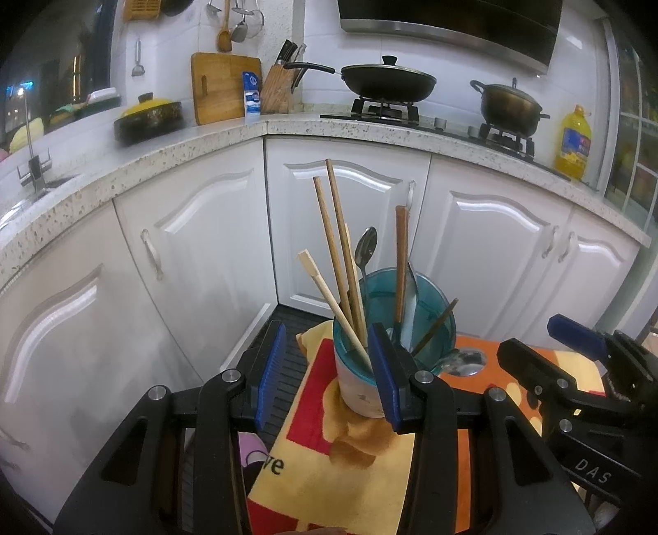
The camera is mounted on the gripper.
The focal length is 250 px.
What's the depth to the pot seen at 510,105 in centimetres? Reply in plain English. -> It's 50.9 cm away.
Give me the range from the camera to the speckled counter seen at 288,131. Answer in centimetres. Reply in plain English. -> It's about 58.4 cm away.
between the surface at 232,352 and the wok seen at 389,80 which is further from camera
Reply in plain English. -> Farther: the surface at 232,352
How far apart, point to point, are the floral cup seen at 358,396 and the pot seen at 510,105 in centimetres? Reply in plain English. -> My estimate is 89.4 cm.
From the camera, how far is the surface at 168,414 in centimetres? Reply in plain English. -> Approximately 6.0 cm.
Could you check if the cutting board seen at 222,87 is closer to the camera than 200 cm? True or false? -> true
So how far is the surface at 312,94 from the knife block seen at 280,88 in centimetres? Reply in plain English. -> That's roughly 25.3 cm.
